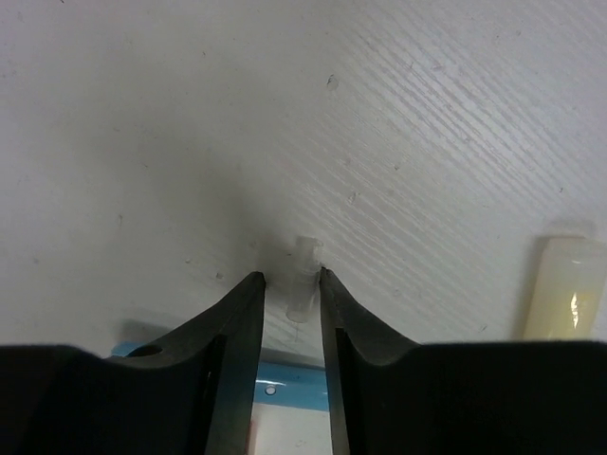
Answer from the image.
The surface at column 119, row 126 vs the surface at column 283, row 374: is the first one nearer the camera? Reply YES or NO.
YES.
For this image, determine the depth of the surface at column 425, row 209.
14.3 centimeters.
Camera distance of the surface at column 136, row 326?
15.8 centimeters.
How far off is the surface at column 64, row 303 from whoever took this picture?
15.4 centimeters.
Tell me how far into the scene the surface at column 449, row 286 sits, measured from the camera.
15.4 centimeters.
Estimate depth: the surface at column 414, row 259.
15.0 centimeters.
